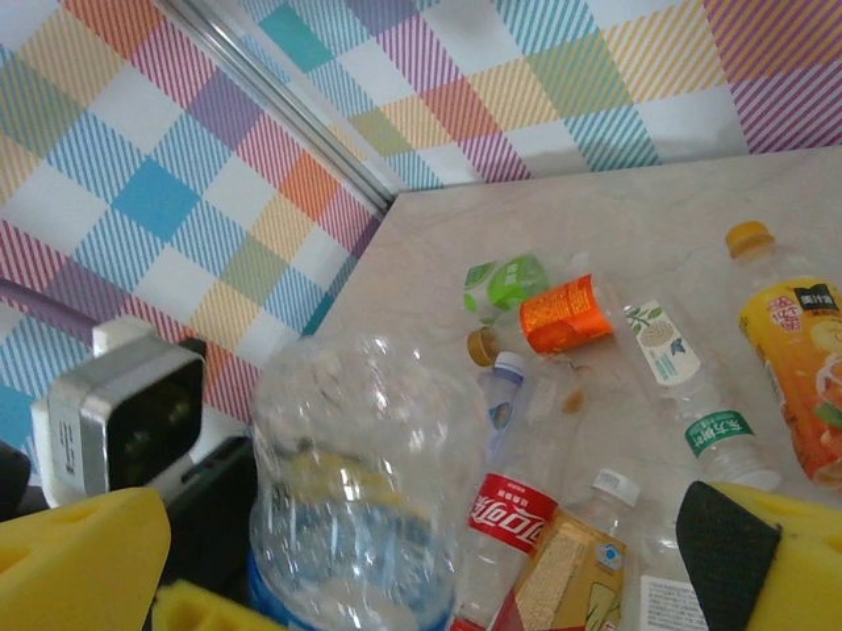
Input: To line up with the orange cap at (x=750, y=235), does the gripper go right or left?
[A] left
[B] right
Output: [B] right
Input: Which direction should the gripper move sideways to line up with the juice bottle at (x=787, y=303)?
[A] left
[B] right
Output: [B] right
